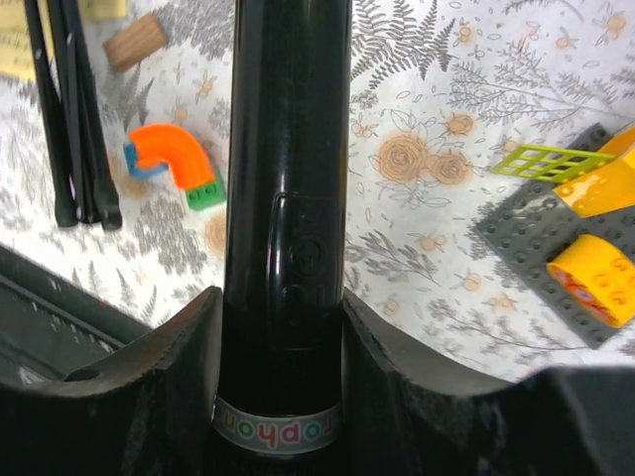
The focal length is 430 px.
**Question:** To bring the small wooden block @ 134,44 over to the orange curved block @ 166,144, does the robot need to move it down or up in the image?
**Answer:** Down.

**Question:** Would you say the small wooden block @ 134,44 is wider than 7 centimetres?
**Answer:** No.

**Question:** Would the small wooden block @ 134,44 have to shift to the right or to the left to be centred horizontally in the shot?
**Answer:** Right.

